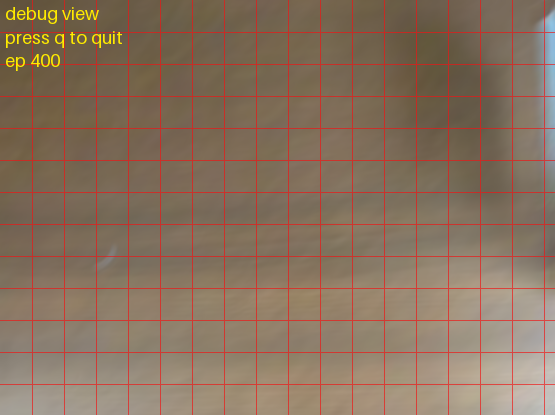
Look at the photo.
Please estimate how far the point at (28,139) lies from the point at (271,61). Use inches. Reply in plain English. Roughly 5.7 in.
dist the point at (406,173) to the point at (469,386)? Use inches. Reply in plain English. My estimate is 4.8 in.
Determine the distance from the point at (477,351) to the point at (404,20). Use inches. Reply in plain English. Somewhere around 7.3 in.
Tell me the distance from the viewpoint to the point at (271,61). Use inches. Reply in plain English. It's roughly 13.8 in from the lens.
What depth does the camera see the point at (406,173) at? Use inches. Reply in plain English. Estimated at 13.9 in.
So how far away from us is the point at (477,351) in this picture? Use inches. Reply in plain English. It's 14.0 in away.
